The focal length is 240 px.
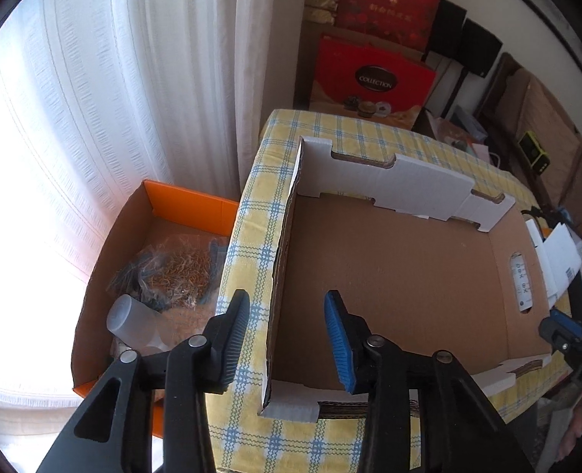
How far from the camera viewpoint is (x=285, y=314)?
161mm

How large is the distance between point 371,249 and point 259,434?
0.17 m

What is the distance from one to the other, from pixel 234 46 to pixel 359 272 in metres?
0.30

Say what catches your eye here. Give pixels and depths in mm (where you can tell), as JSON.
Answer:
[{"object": "orange carton", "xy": [154, 205], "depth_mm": 311}, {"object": "clear bottle", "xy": [131, 319]}, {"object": "open cardboard tray", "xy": [403, 277], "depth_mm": 181}]

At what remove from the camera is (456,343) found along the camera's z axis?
152 mm

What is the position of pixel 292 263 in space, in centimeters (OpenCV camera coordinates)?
(0.1, 2.1, 18.1)

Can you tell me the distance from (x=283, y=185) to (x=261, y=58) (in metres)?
0.19

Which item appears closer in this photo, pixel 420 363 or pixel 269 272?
pixel 420 363

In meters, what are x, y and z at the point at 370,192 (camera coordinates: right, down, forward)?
(0.071, -0.039, 0.200)

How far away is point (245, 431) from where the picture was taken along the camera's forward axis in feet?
0.39

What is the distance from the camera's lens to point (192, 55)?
0.21 meters

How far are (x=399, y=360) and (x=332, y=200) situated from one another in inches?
6.53

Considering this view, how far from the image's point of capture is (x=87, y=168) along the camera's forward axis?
0.20 m

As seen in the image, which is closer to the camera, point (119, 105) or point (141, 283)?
point (119, 105)

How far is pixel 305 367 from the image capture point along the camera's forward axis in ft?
0.47

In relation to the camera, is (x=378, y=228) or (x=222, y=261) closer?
(x=378, y=228)

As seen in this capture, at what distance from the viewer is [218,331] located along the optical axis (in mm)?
82

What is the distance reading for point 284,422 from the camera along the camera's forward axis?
12.4 centimetres
